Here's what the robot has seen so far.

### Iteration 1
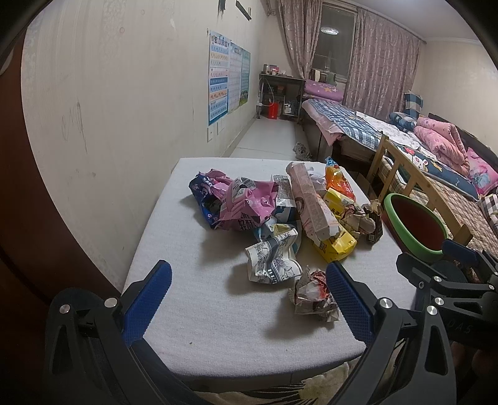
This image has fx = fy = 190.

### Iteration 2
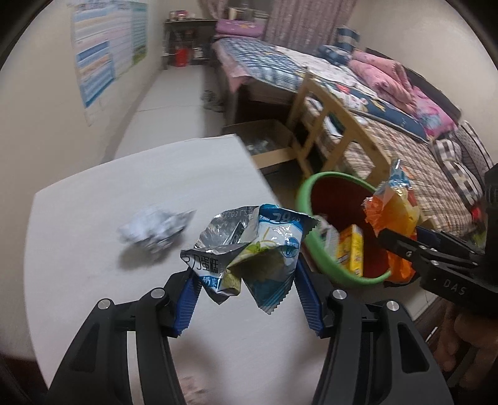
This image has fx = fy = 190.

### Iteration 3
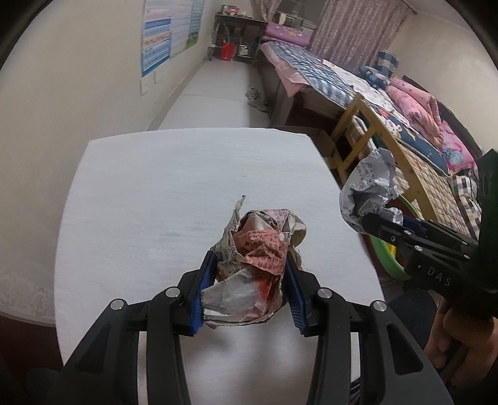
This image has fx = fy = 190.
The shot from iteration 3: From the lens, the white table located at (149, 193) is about 274 mm away.
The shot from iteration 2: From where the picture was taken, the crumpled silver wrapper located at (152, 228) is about 223 mm away.
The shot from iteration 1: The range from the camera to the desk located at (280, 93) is 2611 mm.
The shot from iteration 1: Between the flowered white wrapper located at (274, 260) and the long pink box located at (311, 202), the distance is 112 mm.
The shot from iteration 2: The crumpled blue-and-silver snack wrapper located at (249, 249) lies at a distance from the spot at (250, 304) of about 181 mm.
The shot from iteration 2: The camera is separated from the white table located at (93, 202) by 267 mm.
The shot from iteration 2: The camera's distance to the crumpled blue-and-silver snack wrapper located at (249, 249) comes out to 89 mm.
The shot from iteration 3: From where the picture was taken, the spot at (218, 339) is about 192 mm away.
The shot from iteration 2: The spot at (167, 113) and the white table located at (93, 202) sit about 1226 mm from each other.
